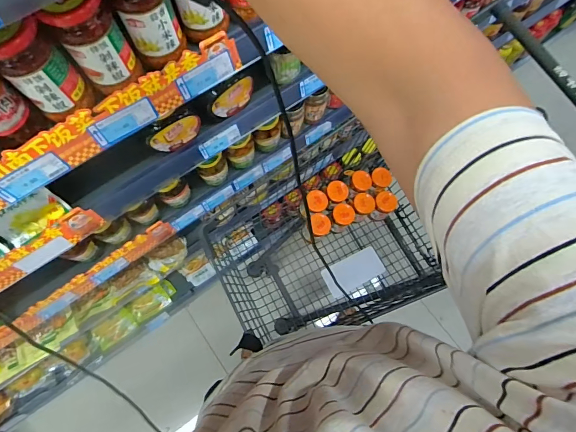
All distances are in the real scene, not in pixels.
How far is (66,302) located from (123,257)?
0.511 feet

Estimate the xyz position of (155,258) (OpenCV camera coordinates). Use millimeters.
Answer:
(-374, 120, 999)

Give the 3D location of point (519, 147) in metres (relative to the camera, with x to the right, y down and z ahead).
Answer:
(0.114, -0.034, 0.174)

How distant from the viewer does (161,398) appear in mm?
1381

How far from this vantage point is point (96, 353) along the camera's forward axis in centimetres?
121.9

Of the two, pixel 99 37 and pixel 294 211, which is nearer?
pixel 99 37

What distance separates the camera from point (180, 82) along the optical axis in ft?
1.556

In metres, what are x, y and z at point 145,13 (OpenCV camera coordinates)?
(-0.155, -0.221, 0.384)

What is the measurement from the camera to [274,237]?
1.078 metres

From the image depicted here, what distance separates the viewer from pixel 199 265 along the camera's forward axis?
1.273 metres

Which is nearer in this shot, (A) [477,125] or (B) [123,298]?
(A) [477,125]

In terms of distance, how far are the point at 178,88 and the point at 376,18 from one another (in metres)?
0.358

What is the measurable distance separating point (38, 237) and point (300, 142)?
592 millimetres

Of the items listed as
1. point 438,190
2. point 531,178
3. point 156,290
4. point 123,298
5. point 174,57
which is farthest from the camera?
point 156,290

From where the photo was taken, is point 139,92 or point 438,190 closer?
point 438,190

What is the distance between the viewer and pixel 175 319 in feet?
4.614

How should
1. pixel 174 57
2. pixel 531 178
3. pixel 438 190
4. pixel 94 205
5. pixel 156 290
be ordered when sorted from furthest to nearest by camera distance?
1. pixel 156 290
2. pixel 94 205
3. pixel 174 57
4. pixel 438 190
5. pixel 531 178

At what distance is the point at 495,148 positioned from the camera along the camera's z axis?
0.177 m

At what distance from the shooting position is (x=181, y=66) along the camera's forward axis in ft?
1.502

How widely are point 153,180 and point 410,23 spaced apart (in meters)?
0.601

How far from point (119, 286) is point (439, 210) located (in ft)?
3.191

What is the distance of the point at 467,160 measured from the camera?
0.180 metres
